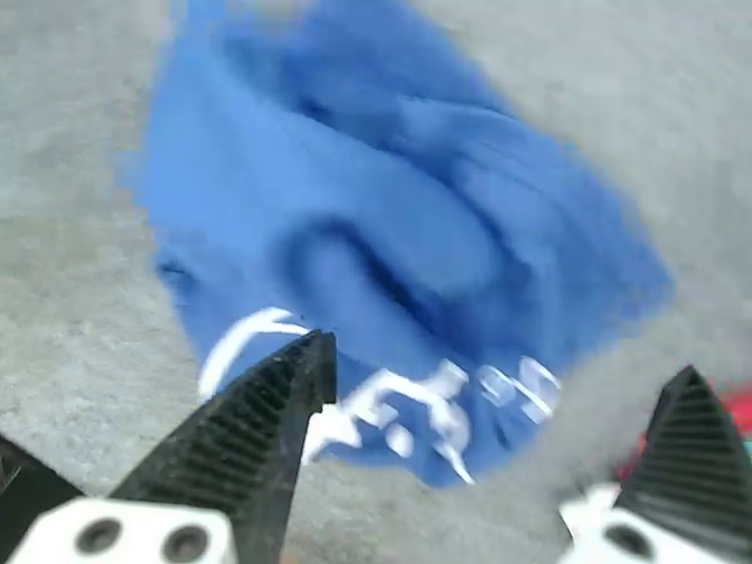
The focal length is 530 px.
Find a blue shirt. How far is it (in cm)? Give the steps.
Position in the image: (388, 247)
Opposite edges: (158, 68), (547, 418)
Span in pixels = √((547 - 158)² + (418 - 68)²) = 523 px
Real span ≈ 21.2 cm
Distance = focal length · real span / span in pixels = 530 · 21.2 / 523 = 21.5 cm
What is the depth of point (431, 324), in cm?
22.4
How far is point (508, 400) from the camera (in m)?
0.239
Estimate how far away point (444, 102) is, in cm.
18.8
